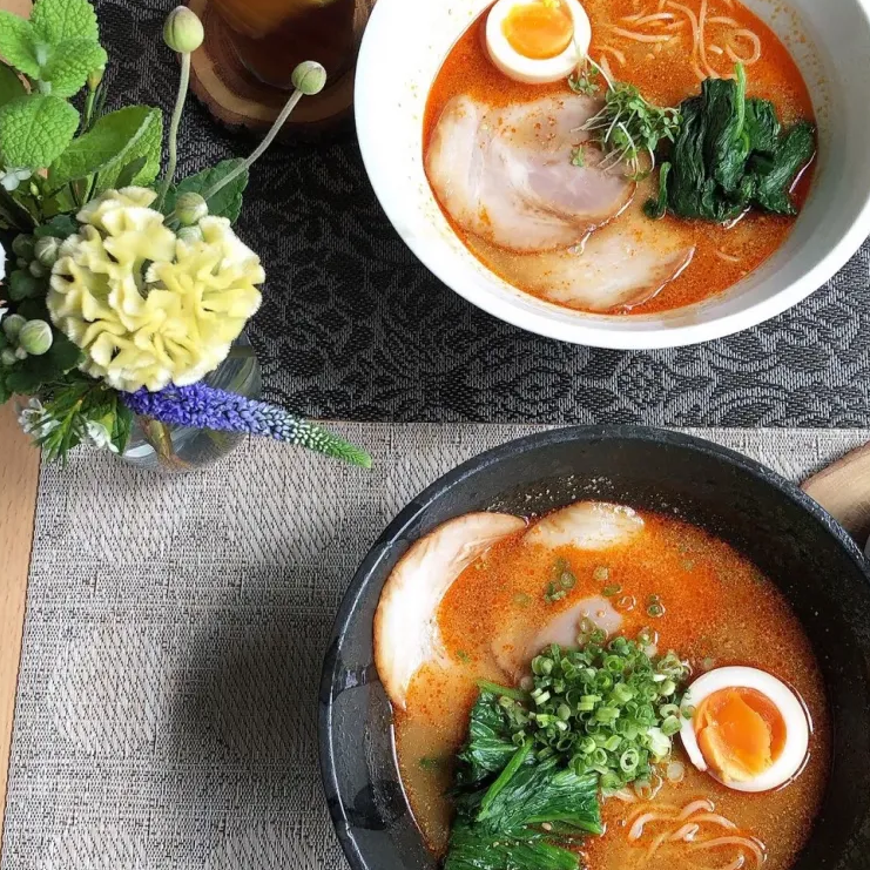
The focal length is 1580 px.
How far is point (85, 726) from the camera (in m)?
0.622
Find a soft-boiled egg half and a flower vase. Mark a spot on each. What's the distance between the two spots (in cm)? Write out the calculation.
Soft-boiled egg half: at (746, 728), depth ≈ 58.9 cm
Flower vase: at (196, 438), depth ≈ 60.7 cm
Gap across the image ≈ 23.4 cm
Depth gap = 60.7 − 58.9 = 1.8 cm
Total distance = √(gap across the image² + depth gap²) = √(23.4² + 1.8²) = 23.5 cm
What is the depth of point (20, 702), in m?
0.624
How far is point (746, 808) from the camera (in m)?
0.591
